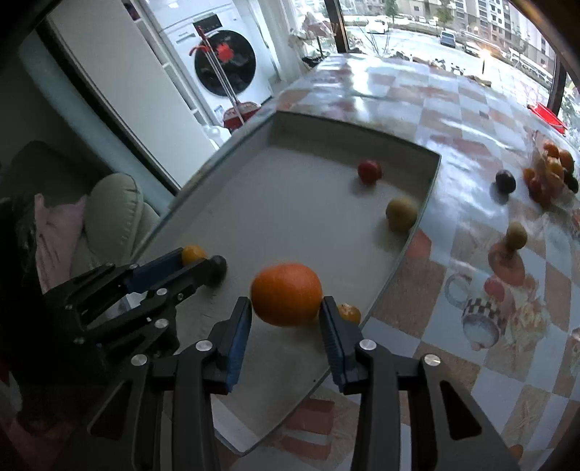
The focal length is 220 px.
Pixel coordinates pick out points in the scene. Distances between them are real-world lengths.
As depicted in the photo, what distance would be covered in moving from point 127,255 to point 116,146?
466 mm

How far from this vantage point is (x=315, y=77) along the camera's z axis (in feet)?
1.19

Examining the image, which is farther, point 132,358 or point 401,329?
point 401,329

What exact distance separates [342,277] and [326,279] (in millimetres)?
13

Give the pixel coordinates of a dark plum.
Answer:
(505, 182)

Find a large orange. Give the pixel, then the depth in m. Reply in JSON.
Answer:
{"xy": [286, 294], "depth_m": 0.105}

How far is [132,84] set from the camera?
1.626 ft

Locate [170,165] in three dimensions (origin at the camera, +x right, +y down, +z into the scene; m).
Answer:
(-0.487, -0.353, 0.825)

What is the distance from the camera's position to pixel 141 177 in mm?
760

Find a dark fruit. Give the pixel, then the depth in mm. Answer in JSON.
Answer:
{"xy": [219, 270], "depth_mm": 180}

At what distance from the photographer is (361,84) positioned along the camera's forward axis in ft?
1.01

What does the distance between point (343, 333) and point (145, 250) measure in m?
0.21

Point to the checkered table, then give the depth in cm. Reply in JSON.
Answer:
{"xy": [471, 275], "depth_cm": 13.6}

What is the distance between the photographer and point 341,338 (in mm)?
81

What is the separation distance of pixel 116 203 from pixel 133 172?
33.5 cm

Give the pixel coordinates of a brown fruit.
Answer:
(516, 236)

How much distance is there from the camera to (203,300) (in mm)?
190

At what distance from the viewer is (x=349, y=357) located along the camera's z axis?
0.07 m

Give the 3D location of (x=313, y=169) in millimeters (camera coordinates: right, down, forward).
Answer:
(32, -85, 229)

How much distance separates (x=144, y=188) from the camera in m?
0.79

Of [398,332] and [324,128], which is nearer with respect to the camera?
[398,332]

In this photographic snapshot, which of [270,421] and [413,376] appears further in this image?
[270,421]
